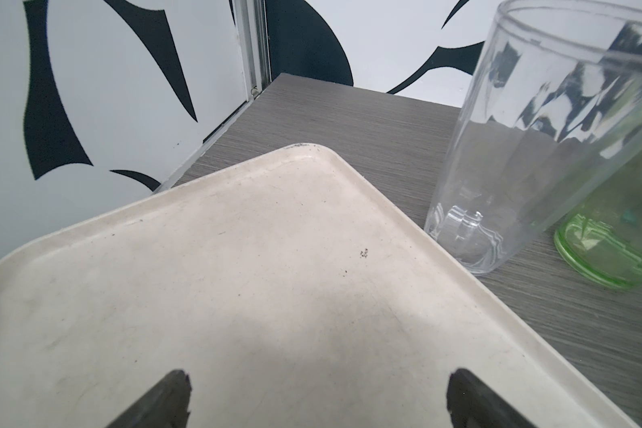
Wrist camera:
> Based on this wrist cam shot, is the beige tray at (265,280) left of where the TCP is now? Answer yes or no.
yes
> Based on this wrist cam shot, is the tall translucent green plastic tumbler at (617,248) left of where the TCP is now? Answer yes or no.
no
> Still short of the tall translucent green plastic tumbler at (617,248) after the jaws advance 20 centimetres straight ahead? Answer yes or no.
no
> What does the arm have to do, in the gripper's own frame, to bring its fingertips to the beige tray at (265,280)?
left 3.4 centimetres / down 2.3 centimetres / forward 9.0 centimetres
